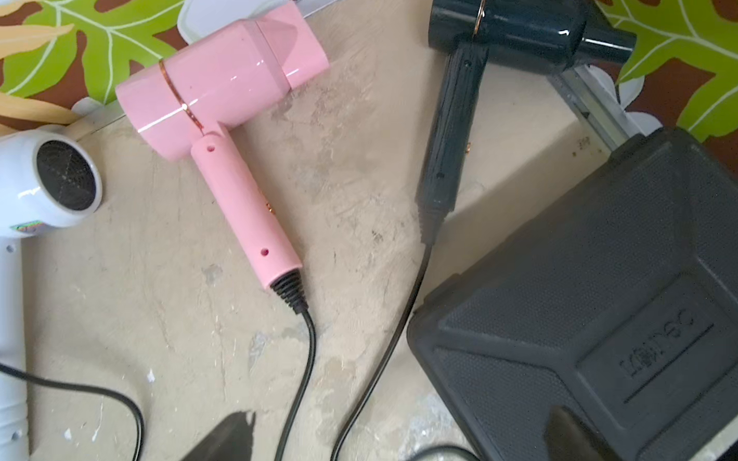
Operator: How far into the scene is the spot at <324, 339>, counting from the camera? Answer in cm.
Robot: About 28.1 cm.
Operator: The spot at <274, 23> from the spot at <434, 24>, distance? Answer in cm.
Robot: About 13.3 cm.
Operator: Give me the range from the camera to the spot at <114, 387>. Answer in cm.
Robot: About 29.2 cm.
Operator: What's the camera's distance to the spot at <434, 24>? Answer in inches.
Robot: About 11.6 in.
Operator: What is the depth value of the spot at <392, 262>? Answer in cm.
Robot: About 28.8 cm.
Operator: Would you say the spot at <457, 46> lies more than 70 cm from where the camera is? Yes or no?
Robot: No.
